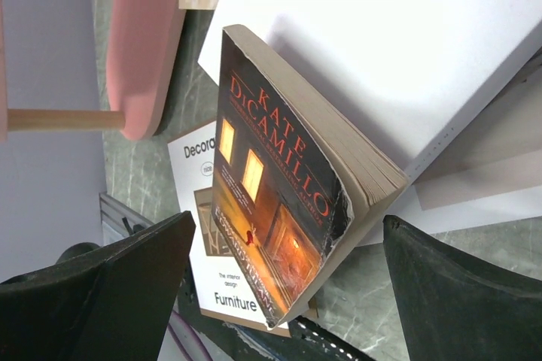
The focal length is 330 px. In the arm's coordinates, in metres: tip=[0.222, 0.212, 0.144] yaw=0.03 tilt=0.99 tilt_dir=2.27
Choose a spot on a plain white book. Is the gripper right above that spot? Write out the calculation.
Plain white book: at (408, 62)
Where the gripper would land: (312, 212)
Gap right in the image ≈ 0.033 m
Gap up in the image ≈ 0.071 m
Image right, in the arm's axes = (cos(yaw), sin(yaw)) = (cos(0.03), sin(0.03)) = (1.000, 0.030)
Image up, in the arm's axes = (-sin(yaw), cos(yaw)) = (-0.030, 1.000)
Move = gap right * image right + gap up * image up = 0.033 * (1.000, 0.030) + 0.071 * (-0.030, 1.000) = (0.031, 0.072) m
Target = tip + move = (0.222, 0.212) + (0.031, 0.072) = (0.253, 0.284) m
Distance to move = sqrt(0.031^2 + 0.072^2) = 0.078 m
Lined up (within 0.02 m)? 0.078 >= 0.02, so no
